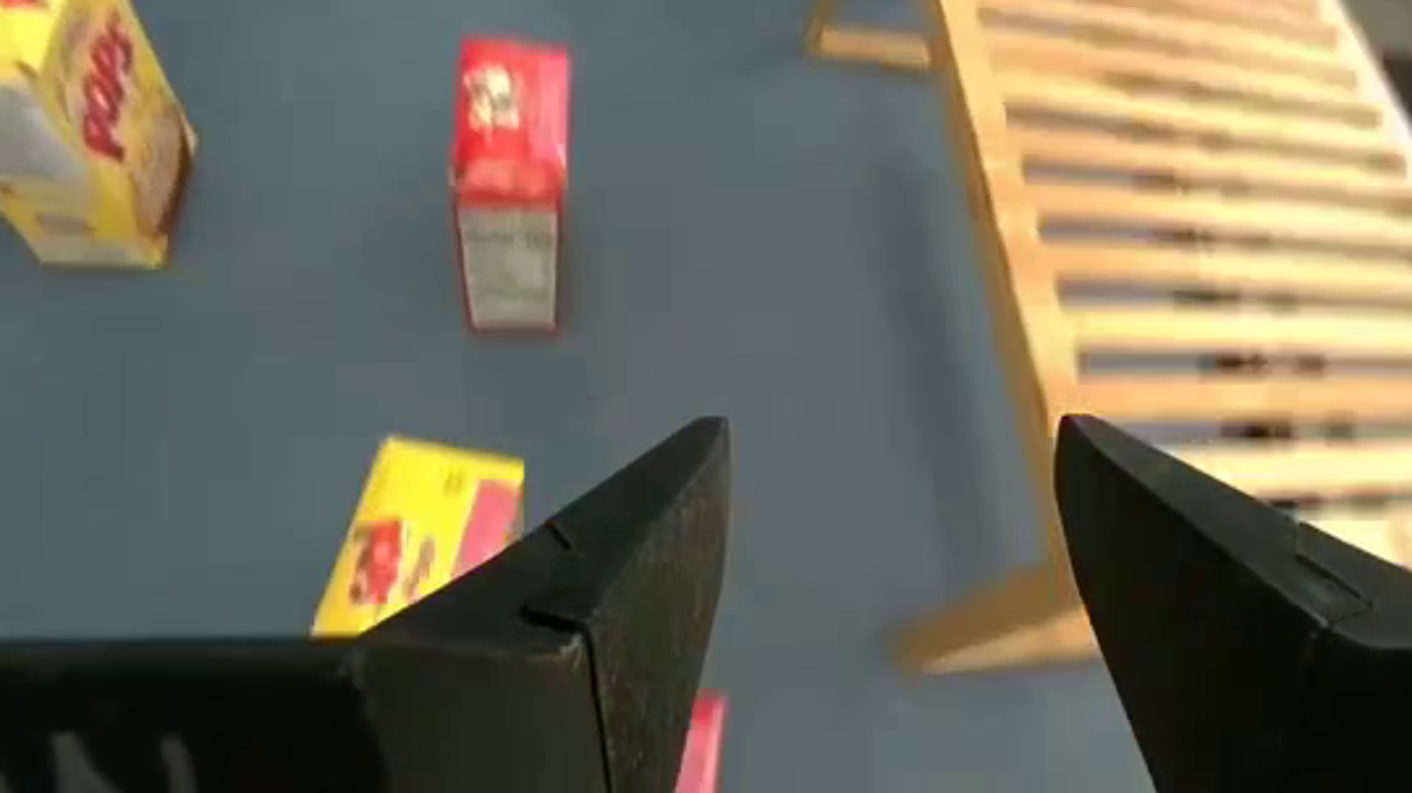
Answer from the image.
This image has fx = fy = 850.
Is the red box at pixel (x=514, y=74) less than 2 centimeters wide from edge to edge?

no

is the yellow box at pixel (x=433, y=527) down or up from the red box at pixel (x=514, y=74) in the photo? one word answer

down

